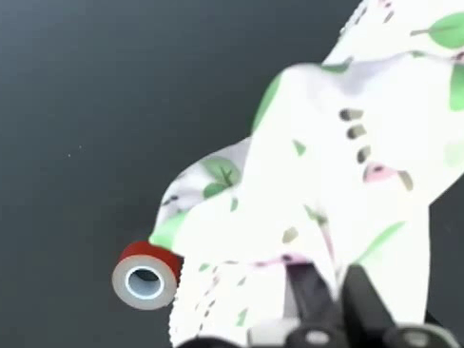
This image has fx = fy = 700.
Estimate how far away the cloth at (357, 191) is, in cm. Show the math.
Real span: about 6.3 cm
Edges: (263, 97), (429, 262)
Span in the image = sqrt((429 - 263)^2 + (262 - 97)^2) = 234 px
Depth = focal length * real span / span in the image = 700 * 6.3 / 234 = 18.8 cm
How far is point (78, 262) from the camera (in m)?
0.584
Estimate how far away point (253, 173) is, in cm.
18.3
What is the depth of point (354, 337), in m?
0.142
